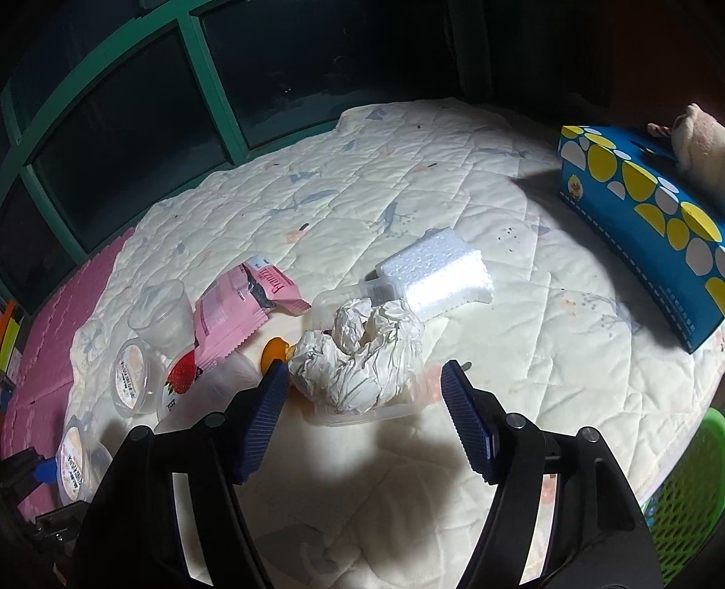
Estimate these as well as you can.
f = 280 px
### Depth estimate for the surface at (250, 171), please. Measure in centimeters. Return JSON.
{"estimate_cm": 47.1}

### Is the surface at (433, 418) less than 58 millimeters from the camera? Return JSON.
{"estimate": false}

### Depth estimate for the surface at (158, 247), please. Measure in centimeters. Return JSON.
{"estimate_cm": 37.1}

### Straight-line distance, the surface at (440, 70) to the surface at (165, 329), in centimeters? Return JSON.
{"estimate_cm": 77.4}

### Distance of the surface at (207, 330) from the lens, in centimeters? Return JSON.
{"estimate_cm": 16.6}

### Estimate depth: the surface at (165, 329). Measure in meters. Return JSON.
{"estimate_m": 0.238}

